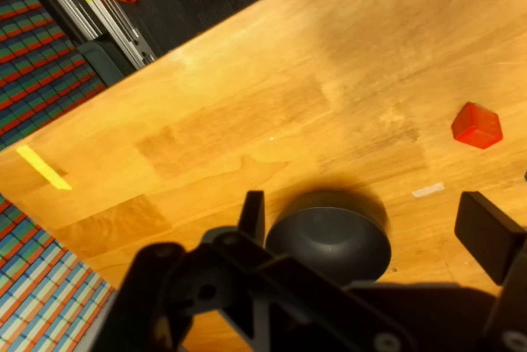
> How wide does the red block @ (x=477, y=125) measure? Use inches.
2.1 in
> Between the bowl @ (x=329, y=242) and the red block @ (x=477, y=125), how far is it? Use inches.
10.7 in
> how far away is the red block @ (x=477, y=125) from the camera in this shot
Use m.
0.384 m
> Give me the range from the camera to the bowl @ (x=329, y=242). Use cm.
55.4 cm
